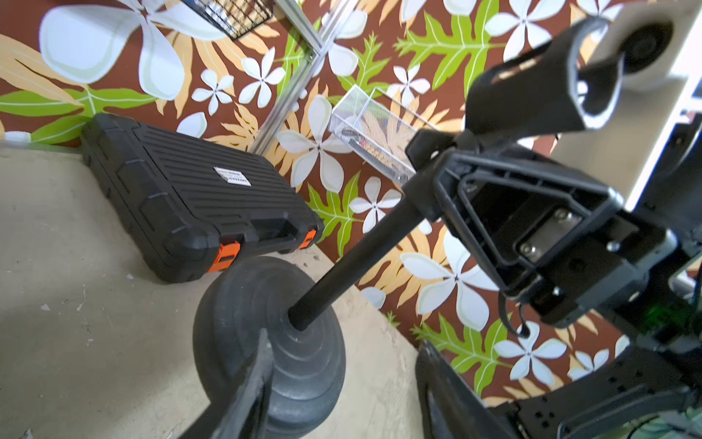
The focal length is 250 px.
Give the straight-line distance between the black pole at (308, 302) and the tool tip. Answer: ~6.5 centimeters
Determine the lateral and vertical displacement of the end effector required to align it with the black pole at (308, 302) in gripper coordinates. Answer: 2.5 centimeters to the left and 2.7 centimeters down
